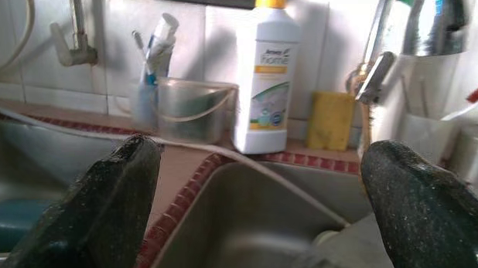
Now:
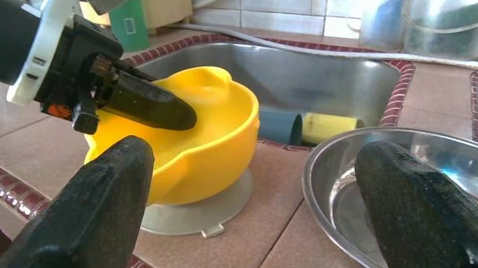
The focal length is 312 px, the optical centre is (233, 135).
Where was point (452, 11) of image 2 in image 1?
[182, 102]
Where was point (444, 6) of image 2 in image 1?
[176, 97]
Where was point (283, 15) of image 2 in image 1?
[66, 92]
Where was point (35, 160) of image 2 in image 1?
out of view
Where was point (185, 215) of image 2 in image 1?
out of view
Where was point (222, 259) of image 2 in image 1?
out of view
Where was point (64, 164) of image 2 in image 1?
out of view
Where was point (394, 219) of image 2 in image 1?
on the gripper
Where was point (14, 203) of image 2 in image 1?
out of view
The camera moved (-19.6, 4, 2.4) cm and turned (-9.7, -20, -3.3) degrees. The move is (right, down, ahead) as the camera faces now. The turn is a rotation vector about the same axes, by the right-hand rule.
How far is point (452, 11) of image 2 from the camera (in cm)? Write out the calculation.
In image 1: (182, 102)
Lens distortion: small
Without the rotation = (182, 102) rotated by (9.7, 20, 3.3) degrees = (296, 46)
Parallax in x = 296 − 452 = -156 px
Pixels from centre = 296 − 233 = 63 px
Depth = (focal length × move right − pixels from centre × move ahead) / parallax = (312 × (-19.6) − 63 × 2.4) / (-156) = (-6115.2 − 151.2) / (-156) = -6266.4 / (-156) = 40.2 cm
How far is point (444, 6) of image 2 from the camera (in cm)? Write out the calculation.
In image 1: (176, 97)
Lens distortion: small
Without the rotation = (176, 97) rotated by (9.7, 20, 3.3) degrees = (290, 41)
Parallax in x = 290 − 444 = -154 px
Pixels from centre = 290 − 233 = 57 px
Depth = (focal length × move right − pixels from centre × move ahead) / parallax = (312 × (-19.6) − 57 × 2.4) / (-154) = (-6115.2 − 136.8) / (-154) = -6252 / (-154) = 40.6 cm
